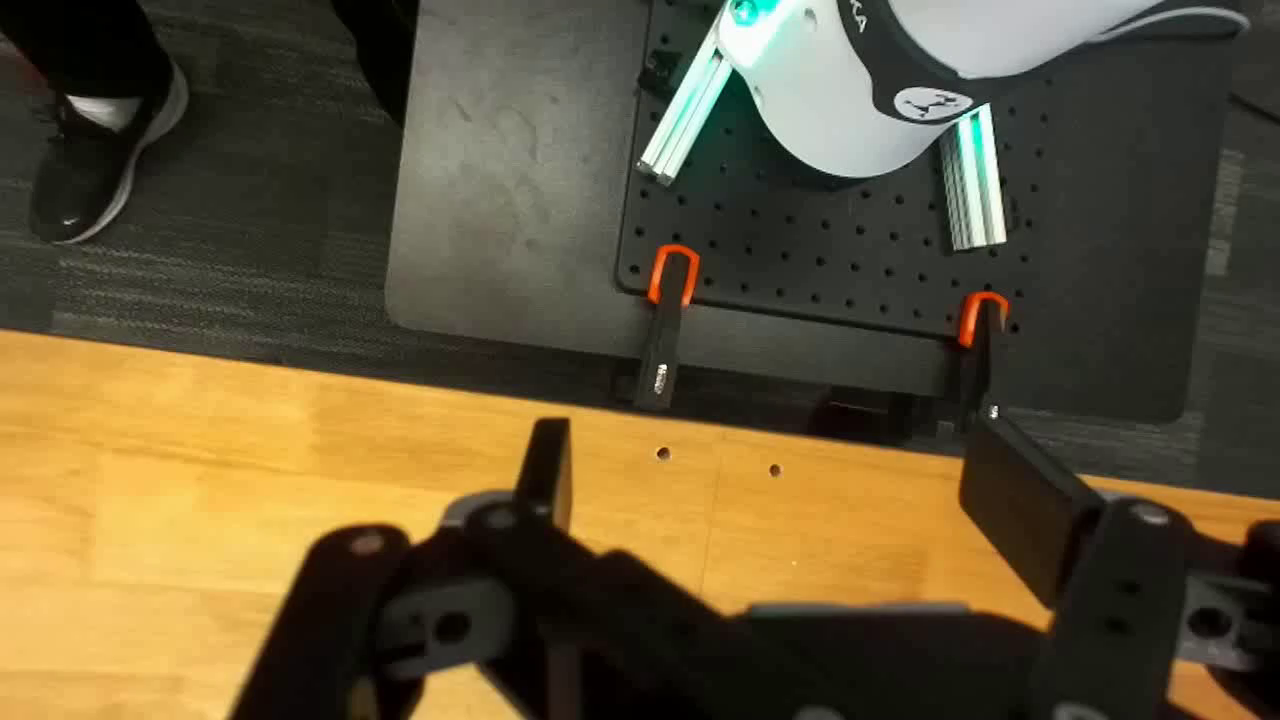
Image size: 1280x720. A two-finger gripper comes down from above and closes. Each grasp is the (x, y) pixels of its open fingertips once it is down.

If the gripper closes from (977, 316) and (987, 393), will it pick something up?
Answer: No

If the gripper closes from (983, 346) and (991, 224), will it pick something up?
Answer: No

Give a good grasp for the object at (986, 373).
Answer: [[948, 367], [1016, 342]]

